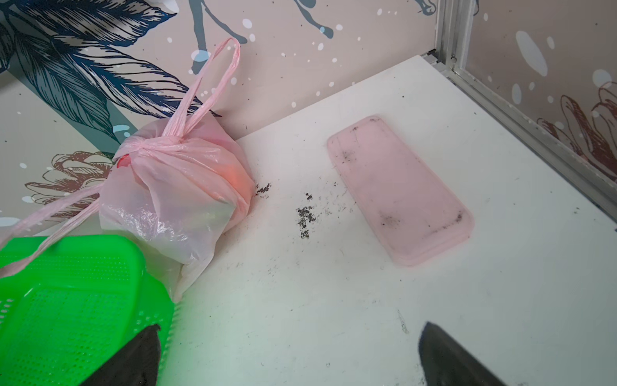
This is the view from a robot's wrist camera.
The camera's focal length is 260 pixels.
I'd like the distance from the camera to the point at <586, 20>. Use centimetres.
Around 28.4 cm
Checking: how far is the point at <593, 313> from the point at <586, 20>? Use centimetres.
Around 26.8 cm
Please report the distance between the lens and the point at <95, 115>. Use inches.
Around 16.5 in
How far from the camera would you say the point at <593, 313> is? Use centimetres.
Around 23.9 cm
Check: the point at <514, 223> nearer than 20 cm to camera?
No
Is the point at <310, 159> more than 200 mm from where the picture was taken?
Yes
